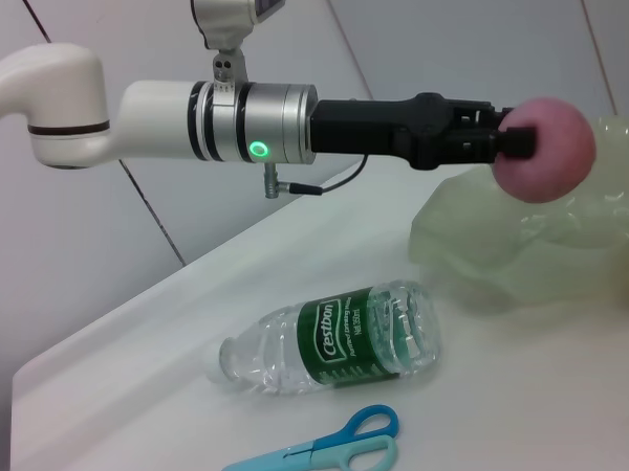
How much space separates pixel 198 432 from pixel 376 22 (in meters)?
0.568

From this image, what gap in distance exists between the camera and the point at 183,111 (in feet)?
1.436

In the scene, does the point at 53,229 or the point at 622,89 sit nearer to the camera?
the point at 622,89

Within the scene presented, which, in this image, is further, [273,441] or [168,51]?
[168,51]

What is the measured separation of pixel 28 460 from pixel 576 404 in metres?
0.456

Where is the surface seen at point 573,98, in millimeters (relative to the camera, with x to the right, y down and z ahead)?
(251, -132, 612)

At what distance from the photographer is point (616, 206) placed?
0.487 metres

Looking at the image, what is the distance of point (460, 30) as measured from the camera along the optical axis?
27.30 inches

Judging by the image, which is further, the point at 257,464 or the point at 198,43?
the point at 198,43

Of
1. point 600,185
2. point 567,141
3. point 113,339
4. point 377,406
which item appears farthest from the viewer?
point 113,339

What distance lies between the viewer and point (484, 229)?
524 millimetres

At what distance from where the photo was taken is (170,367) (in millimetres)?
599

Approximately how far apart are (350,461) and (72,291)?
1.848ft

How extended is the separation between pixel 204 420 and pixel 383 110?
0.881 ft

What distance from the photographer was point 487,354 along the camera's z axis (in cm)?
40.7

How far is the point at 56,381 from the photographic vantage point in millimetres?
692

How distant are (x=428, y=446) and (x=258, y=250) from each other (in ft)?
1.519

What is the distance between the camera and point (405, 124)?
1.299 ft

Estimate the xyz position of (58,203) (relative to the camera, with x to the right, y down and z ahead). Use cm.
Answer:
(-31.8, -4.0, 80.4)

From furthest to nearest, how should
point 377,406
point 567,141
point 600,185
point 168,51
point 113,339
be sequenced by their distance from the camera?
1. point 168,51
2. point 113,339
3. point 600,185
4. point 377,406
5. point 567,141

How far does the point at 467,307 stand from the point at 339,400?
11.8 cm

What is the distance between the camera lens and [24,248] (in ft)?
2.592

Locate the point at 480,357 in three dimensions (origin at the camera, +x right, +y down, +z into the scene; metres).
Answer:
(0.107, 0.079, 0.408)
